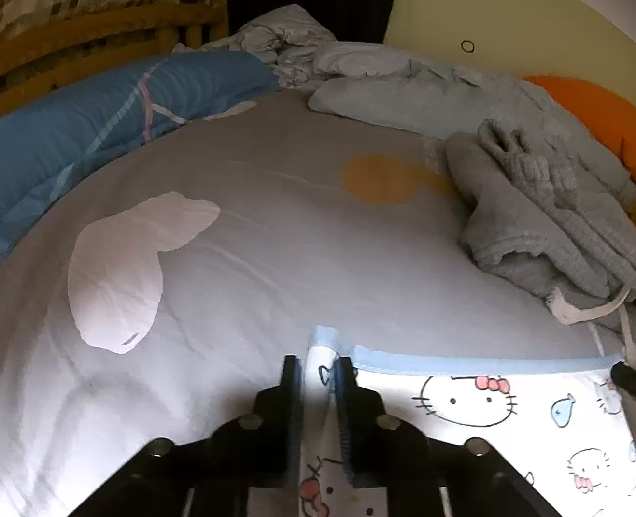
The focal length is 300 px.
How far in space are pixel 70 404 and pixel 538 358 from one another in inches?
9.95

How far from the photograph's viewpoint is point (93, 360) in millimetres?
105

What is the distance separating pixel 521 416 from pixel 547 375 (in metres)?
0.043

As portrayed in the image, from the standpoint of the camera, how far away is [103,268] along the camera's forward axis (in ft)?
0.484

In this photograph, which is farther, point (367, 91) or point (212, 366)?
point (367, 91)

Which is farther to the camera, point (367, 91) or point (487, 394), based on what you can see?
point (367, 91)

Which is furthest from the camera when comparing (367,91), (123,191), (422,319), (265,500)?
(367,91)

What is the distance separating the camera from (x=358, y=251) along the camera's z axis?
0.185 m

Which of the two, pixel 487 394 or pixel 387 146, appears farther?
pixel 387 146

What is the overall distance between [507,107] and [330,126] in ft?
1.152

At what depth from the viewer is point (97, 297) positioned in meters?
0.131

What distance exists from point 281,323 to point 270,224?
0.080 metres

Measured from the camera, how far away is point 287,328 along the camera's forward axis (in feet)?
0.446

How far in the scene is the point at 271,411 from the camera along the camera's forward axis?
0.251 ft

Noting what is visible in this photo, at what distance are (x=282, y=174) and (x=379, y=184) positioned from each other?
0.287 ft

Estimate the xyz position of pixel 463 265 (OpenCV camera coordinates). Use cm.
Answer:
(10.2, 0.3, 19.1)

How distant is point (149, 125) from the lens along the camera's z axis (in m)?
0.315

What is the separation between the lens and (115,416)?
89mm

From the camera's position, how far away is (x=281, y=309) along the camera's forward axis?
14.4cm

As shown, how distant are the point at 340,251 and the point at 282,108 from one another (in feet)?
1.143

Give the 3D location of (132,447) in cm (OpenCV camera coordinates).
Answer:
(-7.3, 7.2, 8.1)

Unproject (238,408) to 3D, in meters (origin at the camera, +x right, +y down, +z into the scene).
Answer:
(-0.032, 0.059, 0.103)

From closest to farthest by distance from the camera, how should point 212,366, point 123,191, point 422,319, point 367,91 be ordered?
point 212,366 < point 422,319 < point 123,191 < point 367,91
